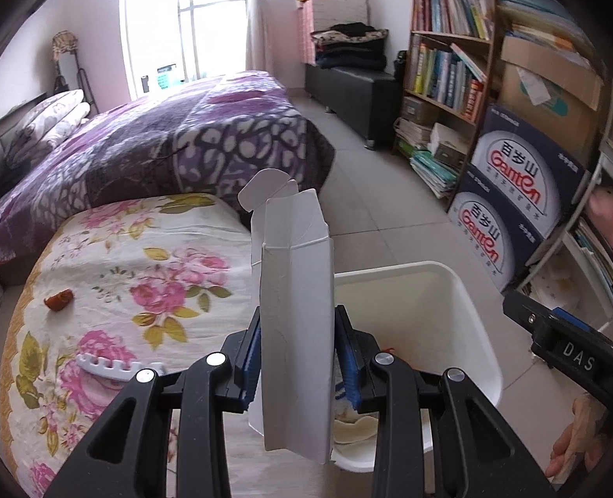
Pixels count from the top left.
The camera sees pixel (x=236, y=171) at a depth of 44.8cm.
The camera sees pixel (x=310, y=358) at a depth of 8.9cm.
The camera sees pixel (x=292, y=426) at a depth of 8.1cm.
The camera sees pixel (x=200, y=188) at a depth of 45.4cm.
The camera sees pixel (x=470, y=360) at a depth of 23.7cm.
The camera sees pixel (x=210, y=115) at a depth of 48.0cm.
